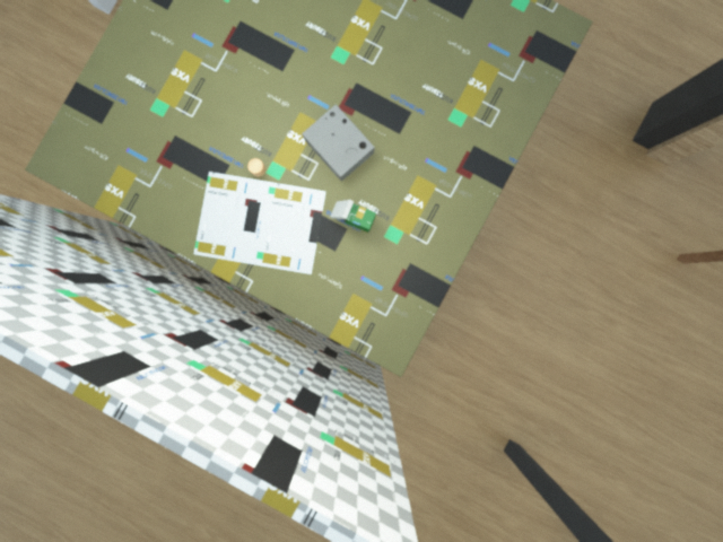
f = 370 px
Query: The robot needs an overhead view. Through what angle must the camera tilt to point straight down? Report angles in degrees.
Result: 2°.
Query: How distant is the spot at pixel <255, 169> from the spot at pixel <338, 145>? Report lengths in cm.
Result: 20.9 cm.
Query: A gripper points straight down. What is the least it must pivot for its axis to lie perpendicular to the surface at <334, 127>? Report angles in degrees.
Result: 0°.
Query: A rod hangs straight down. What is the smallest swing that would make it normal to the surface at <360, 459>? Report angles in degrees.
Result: 90°.
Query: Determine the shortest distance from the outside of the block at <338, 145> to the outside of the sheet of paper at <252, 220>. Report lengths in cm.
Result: 4.6 cm.
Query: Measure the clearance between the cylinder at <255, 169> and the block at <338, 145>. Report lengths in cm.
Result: 11.8 cm.
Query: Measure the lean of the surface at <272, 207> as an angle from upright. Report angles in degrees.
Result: 90°.
